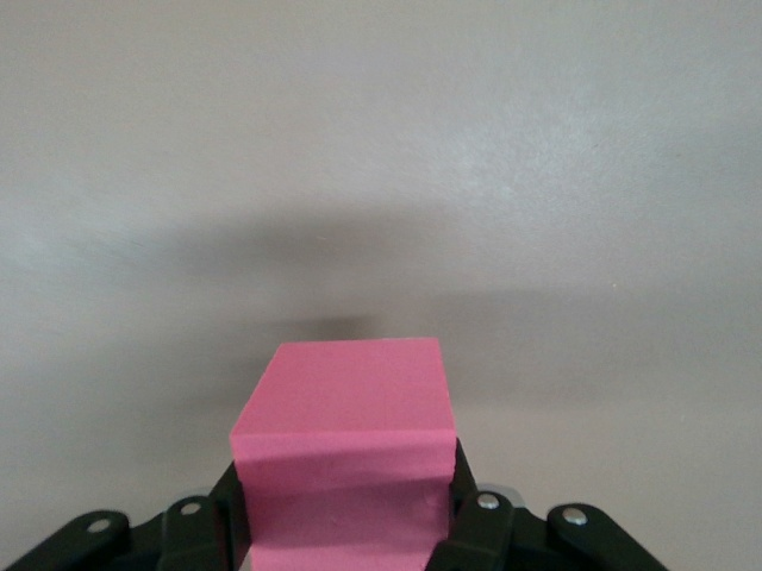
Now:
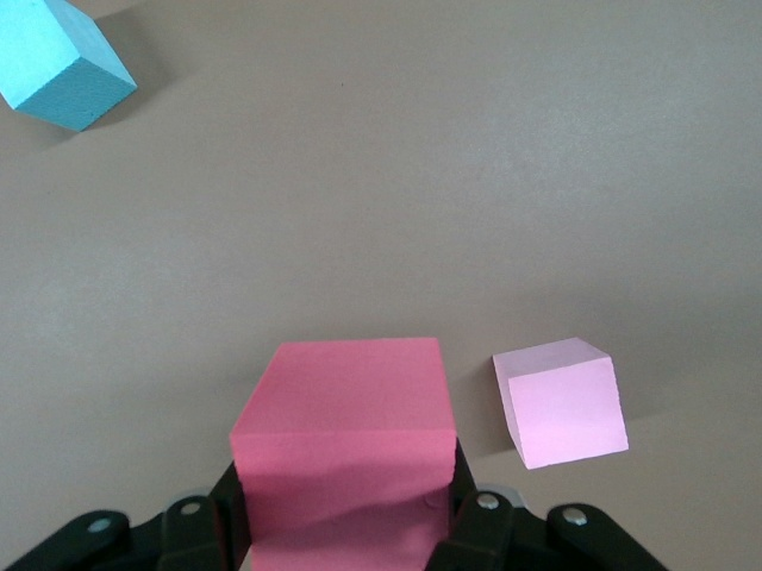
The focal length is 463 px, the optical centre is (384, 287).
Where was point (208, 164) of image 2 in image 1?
out of view
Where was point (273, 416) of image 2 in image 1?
moved
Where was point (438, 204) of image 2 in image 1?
[161, 483]
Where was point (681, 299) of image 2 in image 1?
out of view
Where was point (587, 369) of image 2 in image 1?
out of view
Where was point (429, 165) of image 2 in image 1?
[151, 442]
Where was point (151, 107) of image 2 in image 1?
out of view
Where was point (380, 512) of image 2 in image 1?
moved
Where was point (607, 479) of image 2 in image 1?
out of view
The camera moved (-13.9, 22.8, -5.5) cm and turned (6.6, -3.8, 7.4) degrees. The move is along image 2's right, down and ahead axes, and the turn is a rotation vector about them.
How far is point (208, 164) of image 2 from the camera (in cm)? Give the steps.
Same point in image 1: out of view, so can't triangulate
Estimated depth ≈ 34.1 cm
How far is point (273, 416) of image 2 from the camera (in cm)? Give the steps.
Same point in image 1: it moved, so can't triangulate
Estimated depth ≈ 12.6 cm
